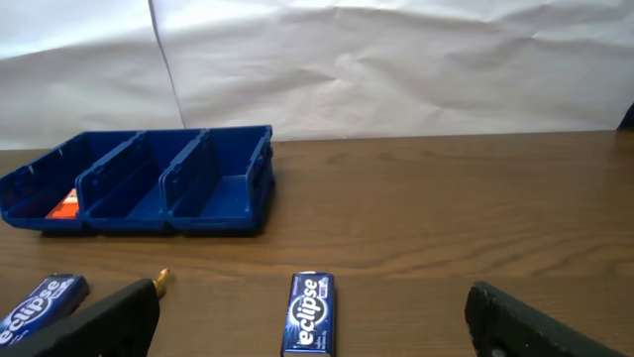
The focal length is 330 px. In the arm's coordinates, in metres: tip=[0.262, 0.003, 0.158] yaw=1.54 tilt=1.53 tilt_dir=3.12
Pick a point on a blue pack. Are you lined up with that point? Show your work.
Blue pack: pixel (309, 330)
Spot straight below the gripper: below the image
Gap right in the image ≈ -0.016 m
Gap up in the image ≈ 0.084 m
Image right, in the arm's axes = (cos(yaw), sin(yaw)) = (cos(1.54), sin(1.54)) = (0.031, 1.000)
Image up, in the arm's axes = (-sin(yaw), cos(yaw)) = (-1.000, 0.031)
Move = gap right × image right + gap up × image up = -0.016 × (0.031, 1.000) + 0.084 × (-1.000, 0.031) = (-0.084, -0.013) m
Target = tip + move = (0.262, 0.003) + (-0.084, -0.013) = (0.178, -0.010) m
Length of the move = √((-0.084)² + (-0.013)²) = 0.085 m
Lined up (within 0.02 m)? 0.085 ≥ 0.02, so no
